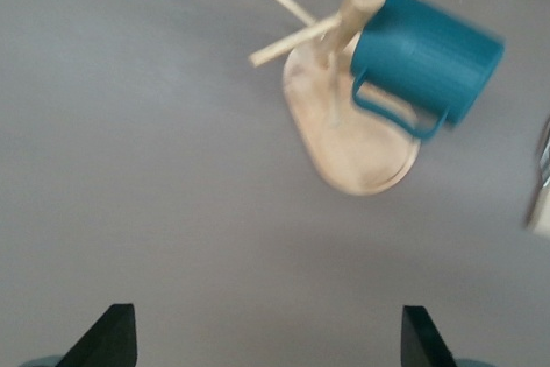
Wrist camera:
Suppose a sheet of paper hides the photo's left half. Would most of the cup be hidden?
Answer: No.
In the camera's view, which way, left or right, should the cup be pushed to move it away from the gripper?
Answer: Right.
